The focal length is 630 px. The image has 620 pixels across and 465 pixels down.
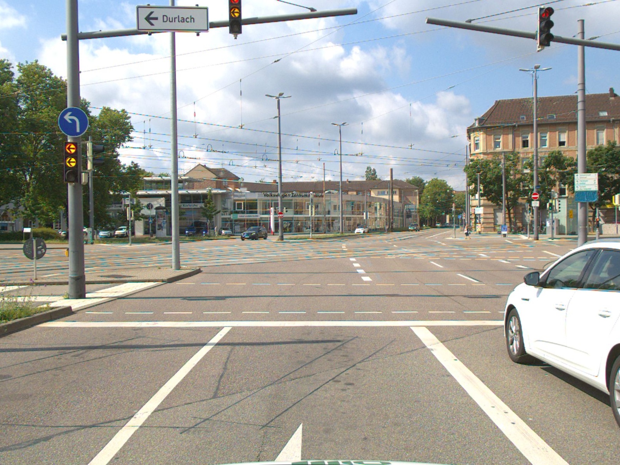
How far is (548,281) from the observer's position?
677 cm

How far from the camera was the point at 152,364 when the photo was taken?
22.9 ft

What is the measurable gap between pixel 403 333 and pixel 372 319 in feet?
4.84

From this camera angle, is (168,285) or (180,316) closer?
(180,316)

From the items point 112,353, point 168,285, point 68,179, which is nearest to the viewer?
point 112,353

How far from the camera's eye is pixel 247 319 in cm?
1056

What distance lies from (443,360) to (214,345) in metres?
2.94

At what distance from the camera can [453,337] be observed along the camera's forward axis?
8.93m

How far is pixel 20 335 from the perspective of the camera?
8846 mm

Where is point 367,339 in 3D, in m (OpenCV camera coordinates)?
(0.81, 1.44, 8.91)

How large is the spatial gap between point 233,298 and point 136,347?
569 centimetres

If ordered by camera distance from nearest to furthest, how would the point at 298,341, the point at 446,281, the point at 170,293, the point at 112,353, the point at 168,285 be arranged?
the point at 112,353 → the point at 298,341 → the point at 170,293 → the point at 168,285 → the point at 446,281

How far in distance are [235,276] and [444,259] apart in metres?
12.4

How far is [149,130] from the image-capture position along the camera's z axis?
32442mm

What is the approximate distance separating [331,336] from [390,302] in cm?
458

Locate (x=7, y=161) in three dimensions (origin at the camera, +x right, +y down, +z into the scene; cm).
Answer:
(-3183, -716, 6583)

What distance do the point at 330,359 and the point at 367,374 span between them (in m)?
0.88

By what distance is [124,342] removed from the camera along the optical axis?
832 cm

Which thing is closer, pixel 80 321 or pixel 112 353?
pixel 112 353

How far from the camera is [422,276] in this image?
20.2m

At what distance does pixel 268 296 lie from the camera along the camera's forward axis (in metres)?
14.2

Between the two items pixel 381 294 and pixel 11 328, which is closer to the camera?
pixel 11 328

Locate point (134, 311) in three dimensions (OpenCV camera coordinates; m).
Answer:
(-3.22, 1.39, 11.49)
